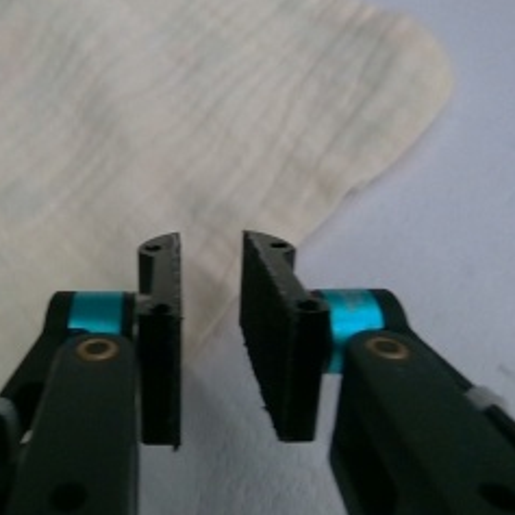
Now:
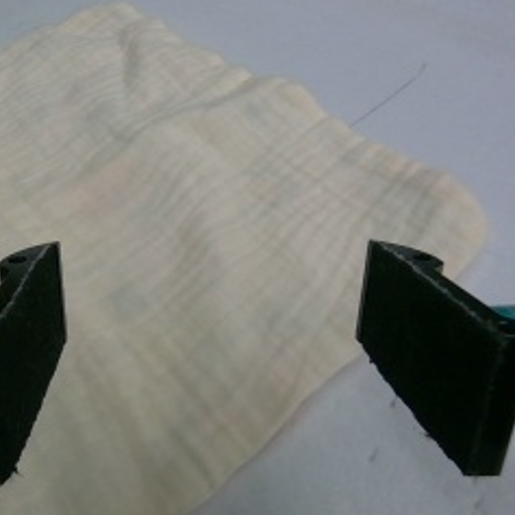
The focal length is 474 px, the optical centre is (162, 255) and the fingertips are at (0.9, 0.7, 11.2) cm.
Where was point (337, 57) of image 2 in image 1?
out of view
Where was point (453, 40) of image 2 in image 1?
out of view
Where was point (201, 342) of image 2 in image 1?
[108, 243]
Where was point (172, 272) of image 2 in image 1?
[71, 161]
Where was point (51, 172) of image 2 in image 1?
out of view
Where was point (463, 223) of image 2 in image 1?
[426, 74]
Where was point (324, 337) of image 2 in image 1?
[260, 222]
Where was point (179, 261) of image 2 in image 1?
[79, 146]
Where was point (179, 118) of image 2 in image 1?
out of view
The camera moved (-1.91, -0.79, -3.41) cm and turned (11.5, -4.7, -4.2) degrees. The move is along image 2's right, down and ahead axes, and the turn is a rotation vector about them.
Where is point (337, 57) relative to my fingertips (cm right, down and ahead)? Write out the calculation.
Same point in image 1: out of view, so can't triangulate
Depth ≈ 26.9 cm
Right of the camera = (x − centre x) × depth ÷ focal length = (337 − 162) × 26.9 ÷ 474 = 9.9 cm
Down from the camera = (y − centre y) × depth ÷ focal length = (57 − 255) × 26.9 ÷ 474 = -11.2 cm
From the fingertips = (right, down, depth) − fingertips = (9.9, -11.2, 26.9) − (0.9, 0.7, 11.2) = (9.0, -11.9, 15.7) cm
Between the fingers? no
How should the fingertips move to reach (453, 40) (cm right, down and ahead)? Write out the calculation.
Same point in image 1: out of view, so can't triangulate
Depth ≈ 26.8 cm
Right of the camera ≈ 16.6 cm
Down from the camera ≈ -12.3 cm
From the fingertips = (right, down, depth) − fingertips = (16.6, -12.3, 26.8) − (0.9, 0.7, 11.2) = (15.7, -13.0, 15.6) cm
Between the fingers? no
